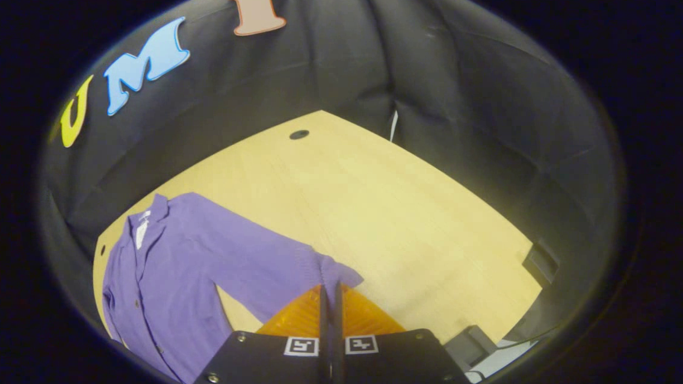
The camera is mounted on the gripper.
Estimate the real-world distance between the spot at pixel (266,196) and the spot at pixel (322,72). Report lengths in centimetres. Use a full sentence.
Measured in 3D, the distance from the spot at pixel (266,196) to the spot at pixel (322,72) is 49.1 centimetres.
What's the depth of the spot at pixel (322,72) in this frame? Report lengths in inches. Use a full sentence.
The estimated depth of the spot at pixel (322,72) from the camera is 20.1 inches.
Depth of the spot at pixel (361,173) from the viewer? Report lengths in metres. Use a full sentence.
The spot at pixel (361,173) sits 0.337 metres from the camera.
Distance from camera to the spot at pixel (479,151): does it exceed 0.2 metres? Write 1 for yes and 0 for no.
1
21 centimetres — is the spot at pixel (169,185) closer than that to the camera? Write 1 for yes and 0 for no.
0
